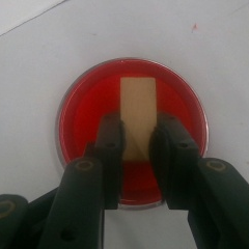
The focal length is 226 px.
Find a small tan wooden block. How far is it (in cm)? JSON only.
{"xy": [138, 111], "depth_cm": 9.3}
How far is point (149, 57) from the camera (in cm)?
13.9
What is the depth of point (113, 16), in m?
0.142
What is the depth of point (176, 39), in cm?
14.2
